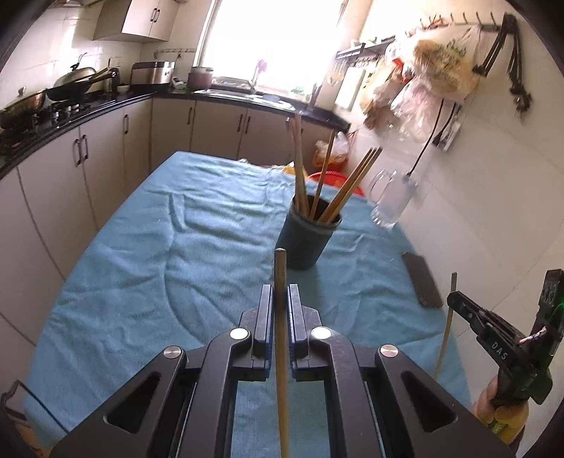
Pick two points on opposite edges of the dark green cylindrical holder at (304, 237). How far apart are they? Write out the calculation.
True size ~ 7.2 cm
Edges: (281, 229), (325, 245)
Apparent size = sqrt((325 - 281)**2 + (245 - 229)**2) = 47 px
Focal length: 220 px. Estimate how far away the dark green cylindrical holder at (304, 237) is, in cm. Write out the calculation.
Depth = focal length * true size / apparent size = 220 * 7.2 / 47 = 33.7 cm
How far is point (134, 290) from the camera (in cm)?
23.4
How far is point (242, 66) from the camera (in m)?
1.532
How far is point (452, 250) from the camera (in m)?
0.489
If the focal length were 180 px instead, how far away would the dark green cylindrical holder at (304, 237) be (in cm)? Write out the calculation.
Depth = focal length * true size / apparent size = 180 * 7.2 / 47 = 27.6 cm
